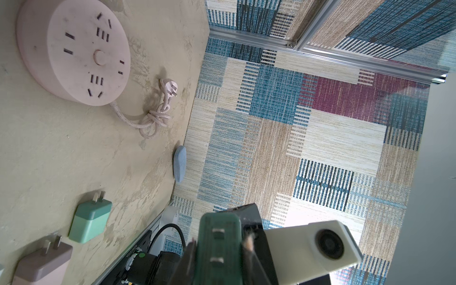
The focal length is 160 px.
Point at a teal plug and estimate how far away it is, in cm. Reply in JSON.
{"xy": [92, 211], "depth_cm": 23.0}
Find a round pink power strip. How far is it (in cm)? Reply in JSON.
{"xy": [73, 42], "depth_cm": 14.5}
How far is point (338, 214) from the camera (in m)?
0.658
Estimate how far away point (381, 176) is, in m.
0.652
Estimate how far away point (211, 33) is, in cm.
69.2
